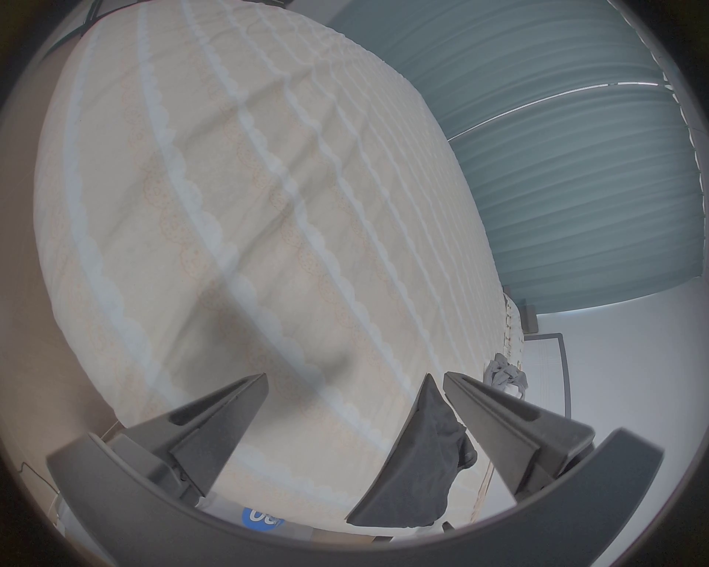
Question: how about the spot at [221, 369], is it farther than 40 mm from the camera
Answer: yes

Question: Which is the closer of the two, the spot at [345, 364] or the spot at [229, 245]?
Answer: the spot at [229, 245]

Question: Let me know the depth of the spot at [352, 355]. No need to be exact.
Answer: about 174 mm

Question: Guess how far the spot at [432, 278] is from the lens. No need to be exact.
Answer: about 316 mm

